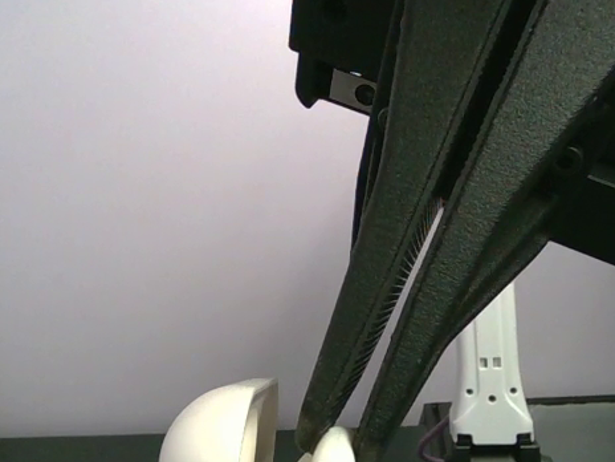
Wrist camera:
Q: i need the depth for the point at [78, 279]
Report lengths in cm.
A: ~84.6 centimeters
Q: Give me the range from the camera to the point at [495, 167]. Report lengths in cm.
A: ~7.8 centimeters
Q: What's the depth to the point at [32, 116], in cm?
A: ~80.5 centimeters
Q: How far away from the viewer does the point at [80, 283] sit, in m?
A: ~0.847 meters
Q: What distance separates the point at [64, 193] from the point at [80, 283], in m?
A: ~0.132 meters
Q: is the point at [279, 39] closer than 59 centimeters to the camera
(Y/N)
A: N
